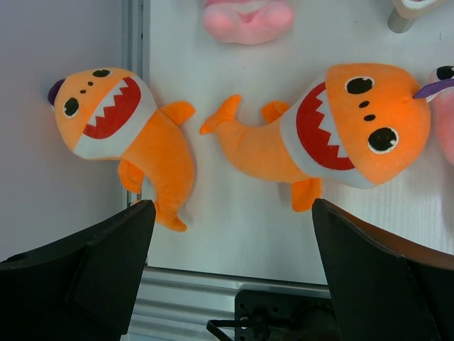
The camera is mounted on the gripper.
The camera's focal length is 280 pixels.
**Where is the orange shark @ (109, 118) relative to the pink toy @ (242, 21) in the image, left or right?
A) right B) left**
B

**Advancing 0.18 meters: do the gripper fingertips pass the pink toy?
A) Yes B) No**
B

**Choose down or up: on screen, which way is the pink toy from the orange shark?
A) up B) down**
A

